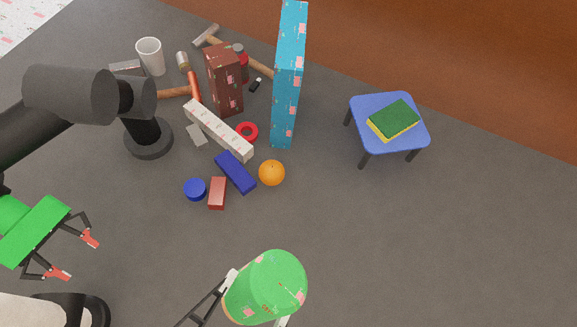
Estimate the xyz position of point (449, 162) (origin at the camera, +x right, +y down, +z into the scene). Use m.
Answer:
(0.440, -0.003, 0.892)

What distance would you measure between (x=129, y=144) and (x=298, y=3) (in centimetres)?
51.5

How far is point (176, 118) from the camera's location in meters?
0.884

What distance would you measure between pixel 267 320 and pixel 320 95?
743 millimetres

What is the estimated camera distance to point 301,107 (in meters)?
0.936

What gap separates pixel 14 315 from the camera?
16.11 inches

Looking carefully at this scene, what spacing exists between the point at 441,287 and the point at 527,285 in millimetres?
209

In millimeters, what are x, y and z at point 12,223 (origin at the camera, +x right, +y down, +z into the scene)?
(-436, 94, 515)

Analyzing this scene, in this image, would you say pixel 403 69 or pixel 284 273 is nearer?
pixel 284 273

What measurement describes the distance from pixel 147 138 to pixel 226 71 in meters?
0.246

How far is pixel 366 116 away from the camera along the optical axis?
812 millimetres

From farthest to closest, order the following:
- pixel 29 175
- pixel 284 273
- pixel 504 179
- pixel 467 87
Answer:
pixel 467 87, pixel 504 179, pixel 29 175, pixel 284 273

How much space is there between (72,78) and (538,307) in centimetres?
101.8

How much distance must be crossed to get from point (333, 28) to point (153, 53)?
0.584 m

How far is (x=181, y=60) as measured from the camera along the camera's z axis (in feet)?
3.071

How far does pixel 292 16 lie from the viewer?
2.217 ft

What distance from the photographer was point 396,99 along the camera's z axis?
2.774 ft

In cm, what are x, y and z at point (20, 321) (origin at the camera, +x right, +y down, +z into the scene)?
(-34.5, 20.3, 42.1)

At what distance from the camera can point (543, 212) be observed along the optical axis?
84.6 cm

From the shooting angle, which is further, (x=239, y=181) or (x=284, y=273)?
(x=239, y=181)

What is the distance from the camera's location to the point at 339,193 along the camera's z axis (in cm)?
82.2

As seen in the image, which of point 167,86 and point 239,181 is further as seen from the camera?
point 167,86

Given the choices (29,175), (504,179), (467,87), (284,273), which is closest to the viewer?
(284,273)
